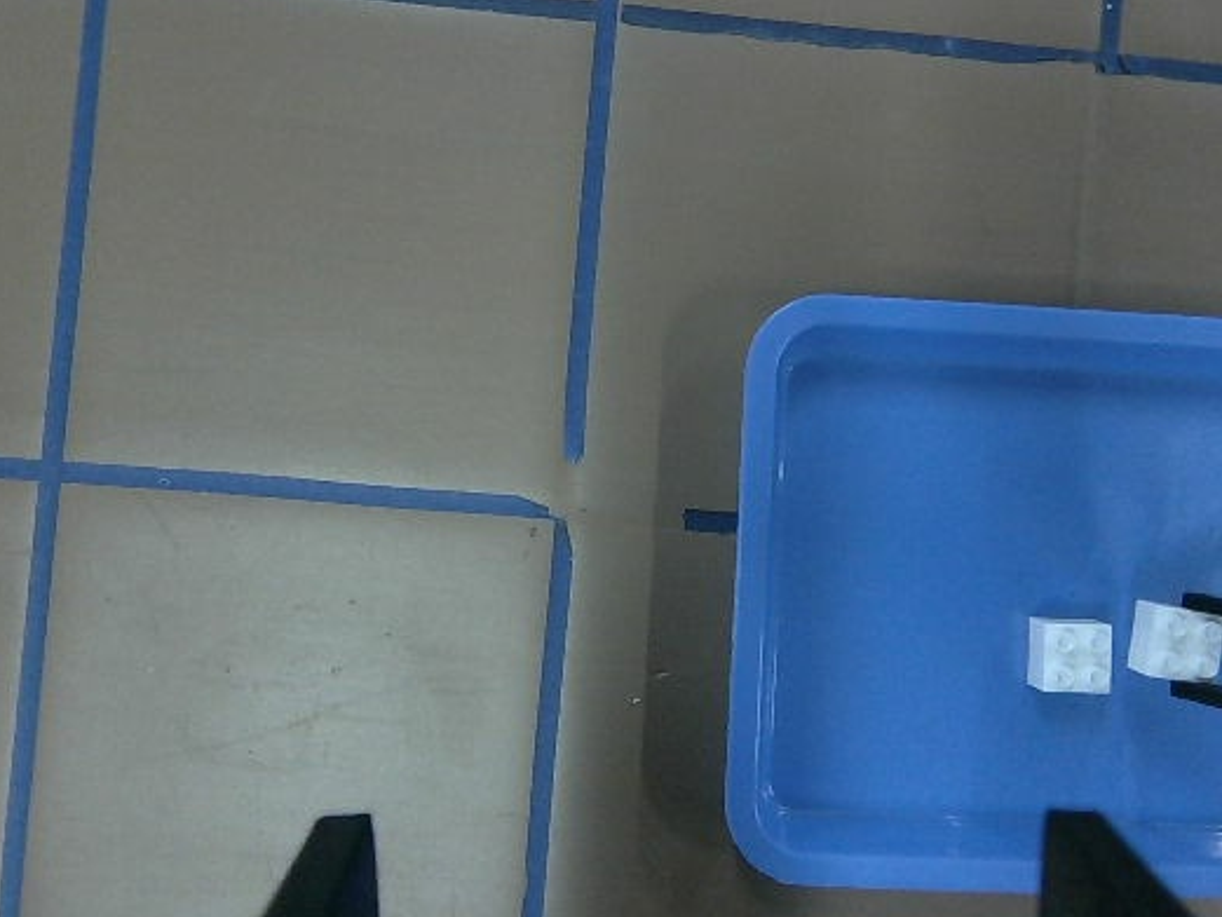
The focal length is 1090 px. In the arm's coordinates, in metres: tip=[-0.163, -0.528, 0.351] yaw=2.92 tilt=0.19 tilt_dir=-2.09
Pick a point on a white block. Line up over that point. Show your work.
White block: pixel (1070, 653)
Going straight down, the gripper lands at: (621, 606)
Offset right in the image ≈ 0.208 m
Offset up in the image ≈ -0.024 m
Image right, in the arm's axes = (cos(yaw), sin(yaw)) = (cos(2.92), sin(2.92)) = (-0.976, 0.220)
Image up, in the arm's axes = (-sin(yaw), cos(yaw)) = (-0.220, -0.976)
Move = offset right * image right + offset up * image up = 0.208 * (-0.976, 0.220) + (-0.024) * (-0.220, -0.976) = (-0.198, 0.069) m
Target = tip + move = (-0.163, -0.528) + (-0.198, 0.069) = (-0.361, -0.459) m
Distance to move = sqrt((-0.198)^2 + 0.069^2) = 0.210 m
Lined up already (within 0.02 m)? 0.210 >= 0.02, so no
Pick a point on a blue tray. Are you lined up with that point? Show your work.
Blue tray: pixel (965, 470)
Going straight down, the gripper lands at: (621, 606)
Offset right in the image ≈ 0.168 m
Offset up in the image ≈ 0.063 m
Image right, in the arm's axes = (cos(yaw), sin(yaw)) = (cos(2.92), sin(2.92)) = (-0.976, 0.220)
Image up, in the arm's axes = (-sin(yaw), cos(yaw)) = (-0.220, -0.976)
Move = offset right * image right + offset up * image up = 0.168 * (-0.976, 0.220) + 0.063 * (-0.220, -0.976) = (-0.178, -0.025) m
Target = tip + move = (-0.163, -0.528) + (-0.178, -0.025) = (-0.341, -0.553) m
Distance to move = sqrt((-0.178)^2 + (-0.025)^2) = 0.180 m
Lined up (within 0.02 m)? 0.180 >= 0.02, so no
